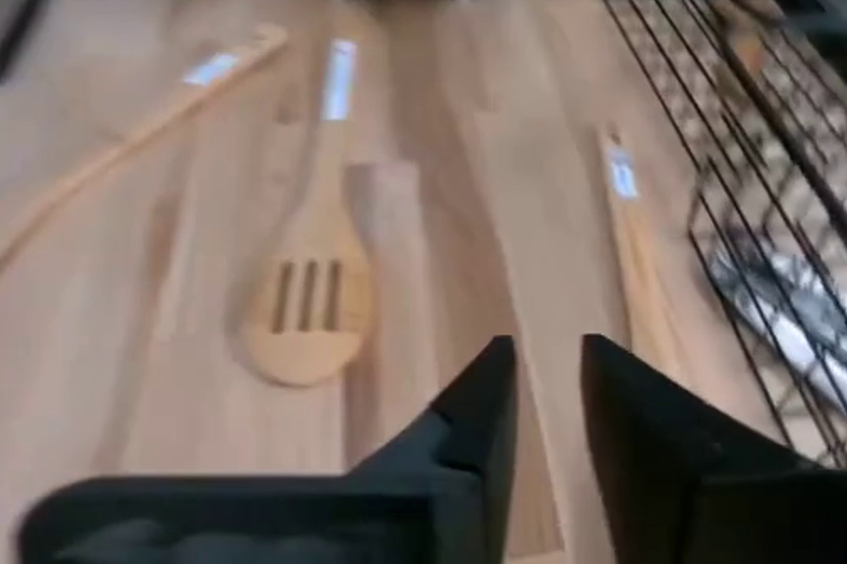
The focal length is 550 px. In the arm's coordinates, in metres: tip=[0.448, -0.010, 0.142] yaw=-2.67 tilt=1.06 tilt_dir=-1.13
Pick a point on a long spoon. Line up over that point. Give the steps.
Long spoon: pixel (630, 246)
Spot straight below the gripper: (510, 538)
Error right in the picture: about 0.071 m
Error up in the picture: about 0.156 m
Picture right, in the arm's axes = (cos(yaw), sin(yaw)) = (cos(-2.67), sin(-2.67)) = (-0.891, -0.454)
Picture up, in the arm's axes = (-sin(yaw), cos(yaw)) = (0.454, -0.891)
Move = error right * picture right + error up * picture up = 0.071 * (-0.891, -0.454) + 0.156 * (0.454, -0.891) = (0.008, -0.171) m
New position = tip + move = (0.448, -0.010) + (0.008, -0.171) = (0.456, -0.181) m
Distance to move = sqrt(0.008^2 + (-0.171)^2) = 0.171 m
Already lined up (within 0.02 m)? 0.171 >= 0.02, so no
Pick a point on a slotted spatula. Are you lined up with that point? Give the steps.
Slotted spatula: pixel (307, 295)
Spot straight below the gripper: (510, 538)
Error right in the picture: about -0.101 m
Error up in the picture: about 0.103 m
Picture right, in the arm's axes = (cos(yaw), sin(yaw)) = (cos(-2.67), sin(-2.67)) = (-0.891, -0.454)
Picture up, in the arm's axes = (-sin(yaw), cos(yaw)) = (0.454, -0.891)
Move = error right * picture right + error up * picture up = -0.101 * (-0.891, -0.454) + 0.103 * (0.454, -0.891) = (0.137, -0.046) m
New position = tip + move = (0.448, -0.010) + (0.137, -0.046) = (0.585, -0.056) m
Distance to move = sqrt(0.137^2 + (-0.046)^2) = 0.145 m
Lined up (within 0.02 m)? 0.145 >= 0.02, so no
